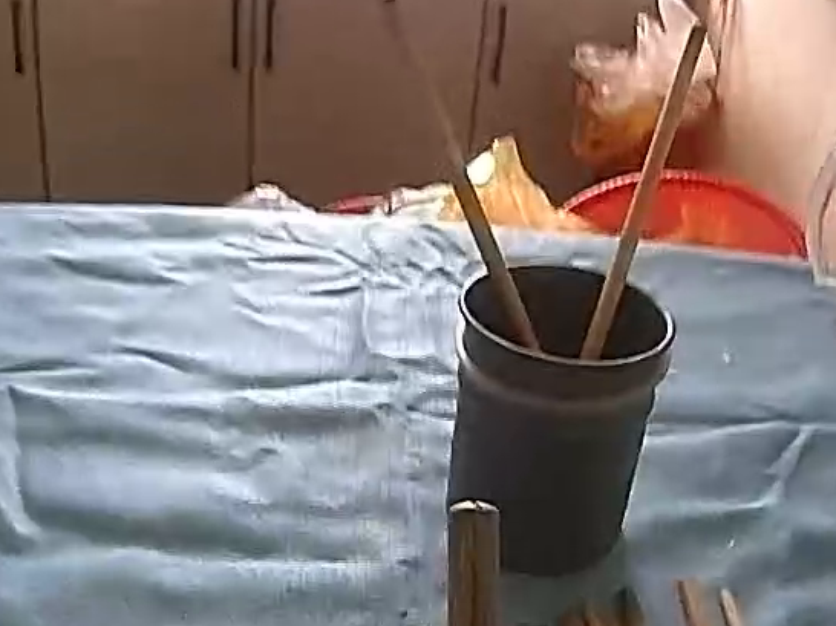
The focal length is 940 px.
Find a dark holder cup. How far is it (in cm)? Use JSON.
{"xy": [559, 438], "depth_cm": 34.3}
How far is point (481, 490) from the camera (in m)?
0.37
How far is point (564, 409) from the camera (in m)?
0.34
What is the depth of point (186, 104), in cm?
146.4
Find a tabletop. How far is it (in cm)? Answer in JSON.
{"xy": [115, 560], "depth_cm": 35.6}
